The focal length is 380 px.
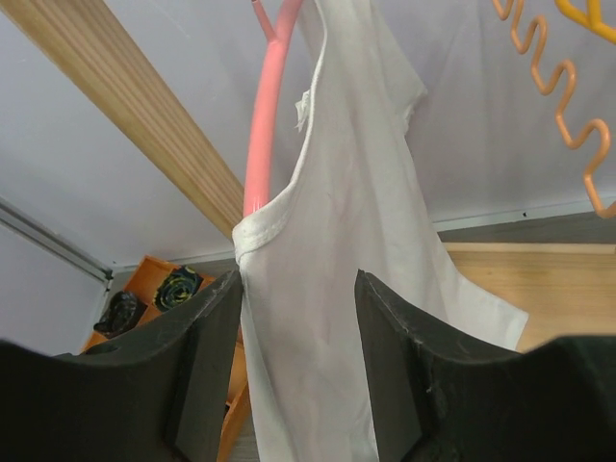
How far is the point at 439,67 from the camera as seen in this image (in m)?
0.432

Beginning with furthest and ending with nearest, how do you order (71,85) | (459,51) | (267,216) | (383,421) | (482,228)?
1. (482,228)
2. (71,85)
3. (459,51)
4. (267,216)
5. (383,421)

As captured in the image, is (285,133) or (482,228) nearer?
(285,133)

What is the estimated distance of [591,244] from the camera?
51.7 cm

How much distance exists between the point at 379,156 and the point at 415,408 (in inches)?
9.37

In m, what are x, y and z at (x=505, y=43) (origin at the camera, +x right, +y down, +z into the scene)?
(0.220, -0.208, 0.405)

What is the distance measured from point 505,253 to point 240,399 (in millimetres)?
449

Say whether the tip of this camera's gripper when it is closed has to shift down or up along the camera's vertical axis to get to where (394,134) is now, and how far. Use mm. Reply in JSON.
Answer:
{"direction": "up", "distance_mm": 96}

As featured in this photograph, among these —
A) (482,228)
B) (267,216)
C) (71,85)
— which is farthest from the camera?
(482,228)

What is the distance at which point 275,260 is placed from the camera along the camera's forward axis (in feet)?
0.524

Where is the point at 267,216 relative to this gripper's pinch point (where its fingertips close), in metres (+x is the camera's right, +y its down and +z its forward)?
(-0.012, -0.025, 0.003)

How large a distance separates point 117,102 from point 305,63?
0.268 metres

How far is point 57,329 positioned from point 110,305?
5.98 inches

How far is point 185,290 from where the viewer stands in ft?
2.277

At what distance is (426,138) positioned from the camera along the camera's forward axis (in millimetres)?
520

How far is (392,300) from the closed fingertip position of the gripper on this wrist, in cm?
5.0

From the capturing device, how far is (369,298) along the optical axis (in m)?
0.119

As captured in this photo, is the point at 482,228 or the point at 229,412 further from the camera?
the point at 482,228

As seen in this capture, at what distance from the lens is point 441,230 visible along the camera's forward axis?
2.185ft

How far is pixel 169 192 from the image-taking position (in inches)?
24.92

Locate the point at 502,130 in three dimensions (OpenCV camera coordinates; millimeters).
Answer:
(269, -141, 503)

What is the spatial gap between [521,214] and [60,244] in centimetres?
88.2

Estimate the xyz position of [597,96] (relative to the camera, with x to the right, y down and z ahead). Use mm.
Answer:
(359, -169, 455)

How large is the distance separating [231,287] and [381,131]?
19.7 centimetres

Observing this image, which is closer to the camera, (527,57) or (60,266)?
(527,57)

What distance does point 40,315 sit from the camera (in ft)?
2.395

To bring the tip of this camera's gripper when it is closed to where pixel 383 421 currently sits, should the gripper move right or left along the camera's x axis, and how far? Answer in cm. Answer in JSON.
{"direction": "right", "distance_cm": 2.3}
